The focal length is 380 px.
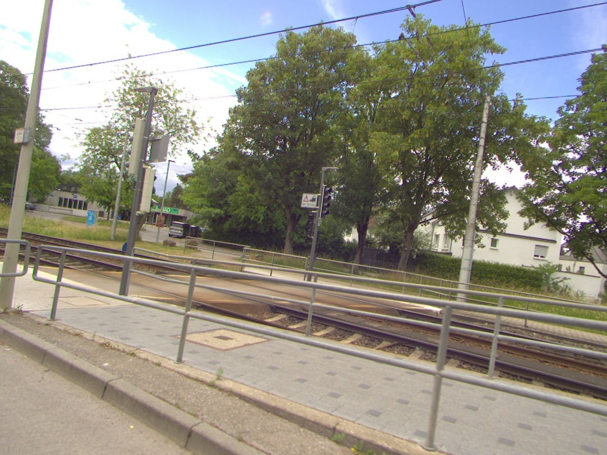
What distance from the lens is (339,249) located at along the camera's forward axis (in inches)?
1457

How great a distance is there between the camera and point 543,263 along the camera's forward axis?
38.8 m

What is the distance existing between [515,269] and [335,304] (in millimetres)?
31454

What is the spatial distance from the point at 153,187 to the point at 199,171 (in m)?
36.9

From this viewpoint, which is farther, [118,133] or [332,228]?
[332,228]

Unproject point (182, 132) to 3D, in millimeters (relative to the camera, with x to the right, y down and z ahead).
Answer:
(-8630, -6551, 27998)

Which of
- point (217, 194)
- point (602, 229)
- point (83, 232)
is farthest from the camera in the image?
point (217, 194)

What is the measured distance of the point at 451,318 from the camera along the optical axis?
36.0 feet

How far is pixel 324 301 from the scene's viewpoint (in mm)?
10607

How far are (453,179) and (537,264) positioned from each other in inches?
1121

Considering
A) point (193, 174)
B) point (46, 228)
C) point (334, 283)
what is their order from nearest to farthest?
point (334, 283) < point (46, 228) < point (193, 174)

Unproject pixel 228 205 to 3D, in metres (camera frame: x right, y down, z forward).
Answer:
(-7.81, -2.23, 40.75)

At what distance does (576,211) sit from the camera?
2080 centimetres

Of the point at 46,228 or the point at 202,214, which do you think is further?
the point at 202,214

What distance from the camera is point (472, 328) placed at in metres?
9.73

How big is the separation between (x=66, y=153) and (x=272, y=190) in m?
15.6

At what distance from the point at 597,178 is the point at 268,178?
678 inches

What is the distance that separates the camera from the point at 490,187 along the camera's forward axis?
61.8 ft

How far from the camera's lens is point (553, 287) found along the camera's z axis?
35.8 m

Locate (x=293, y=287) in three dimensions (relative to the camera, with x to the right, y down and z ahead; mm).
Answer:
(-332, 1893, 12597)

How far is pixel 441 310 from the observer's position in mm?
11408

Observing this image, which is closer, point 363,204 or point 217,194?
point 363,204

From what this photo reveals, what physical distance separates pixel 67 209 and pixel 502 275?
7534cm
